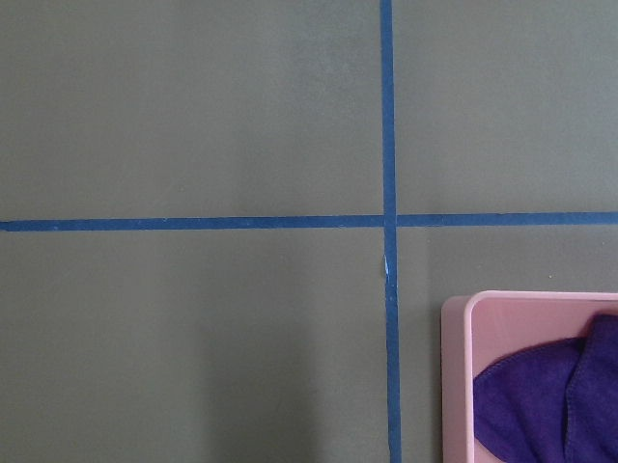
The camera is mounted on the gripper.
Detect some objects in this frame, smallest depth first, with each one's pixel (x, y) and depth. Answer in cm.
dark purple cloth: [557, 401]; 34.7 cm
pink plastic bin: [478, 330]; 35.9 cm

